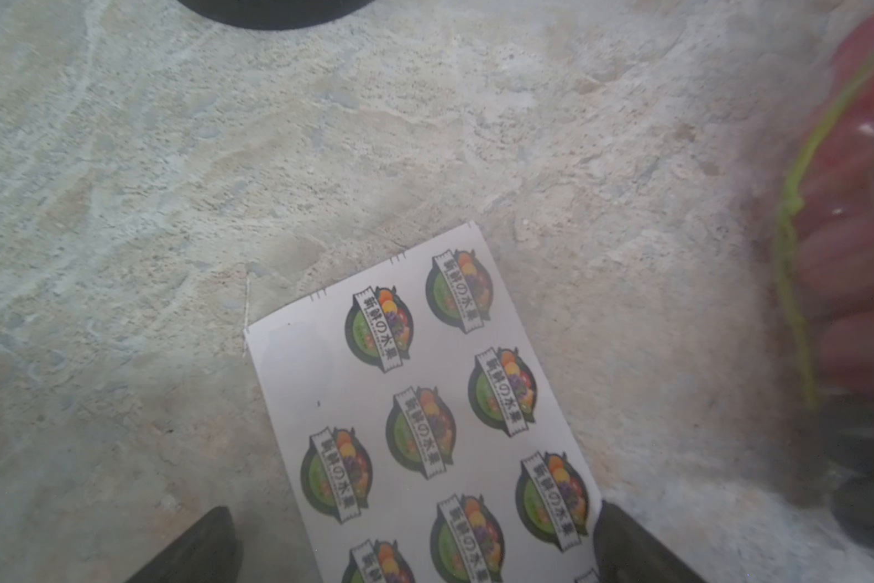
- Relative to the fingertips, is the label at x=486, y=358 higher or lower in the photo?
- higher
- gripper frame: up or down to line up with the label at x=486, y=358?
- up
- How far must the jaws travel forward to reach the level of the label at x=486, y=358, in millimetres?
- 24 millimetres
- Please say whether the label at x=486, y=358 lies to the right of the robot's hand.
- yes
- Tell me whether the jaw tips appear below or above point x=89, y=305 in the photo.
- below
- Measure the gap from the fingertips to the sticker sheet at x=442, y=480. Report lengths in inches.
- 0.4 inches
